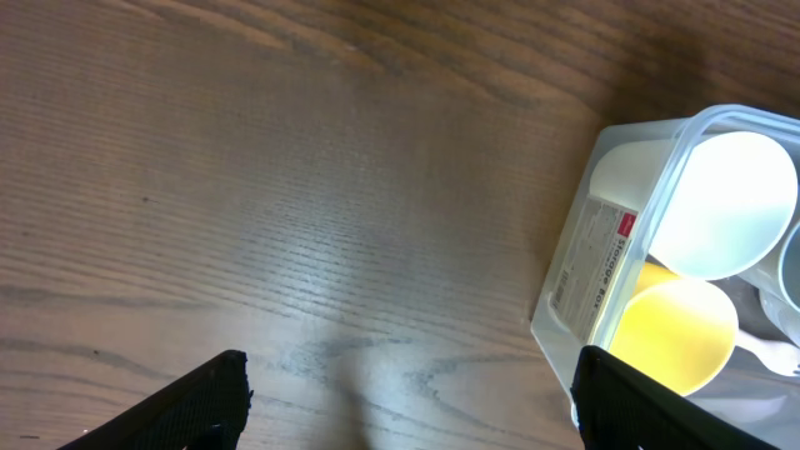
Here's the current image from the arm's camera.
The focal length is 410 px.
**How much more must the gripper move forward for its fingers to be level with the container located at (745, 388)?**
178 mm

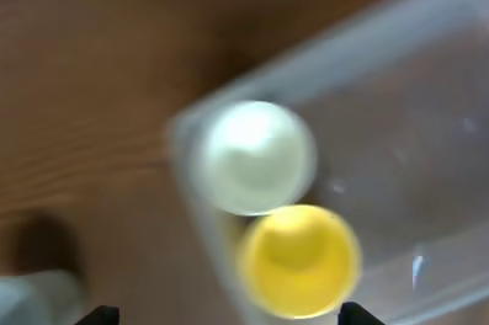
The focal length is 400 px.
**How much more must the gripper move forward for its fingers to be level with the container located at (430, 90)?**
274 mm

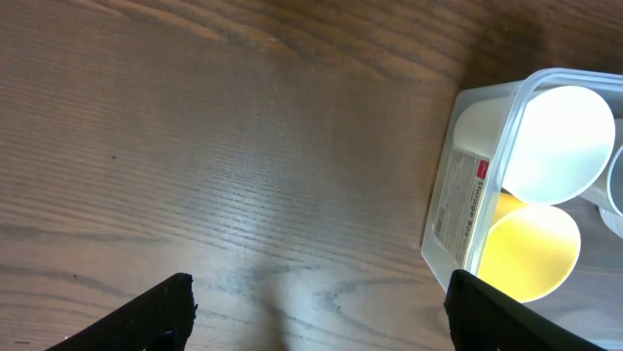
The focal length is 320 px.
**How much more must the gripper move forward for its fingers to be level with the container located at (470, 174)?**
135 mm

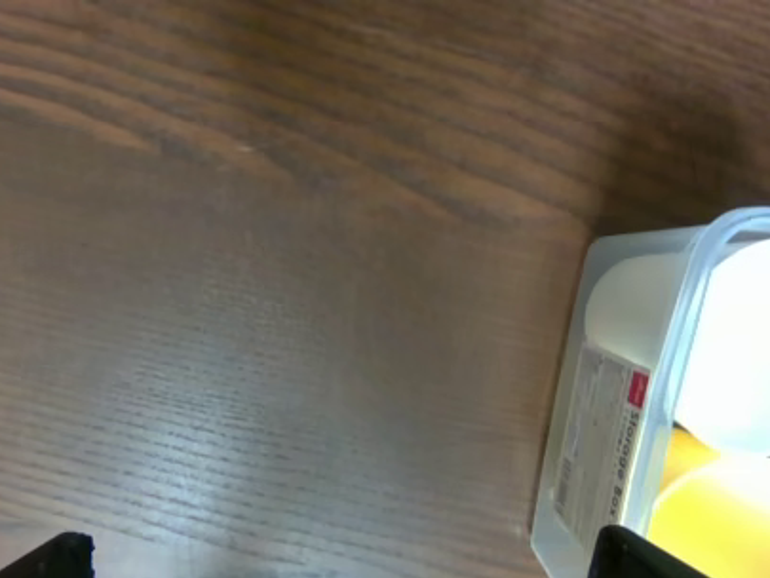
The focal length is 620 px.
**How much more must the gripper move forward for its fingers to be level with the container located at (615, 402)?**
134 mm

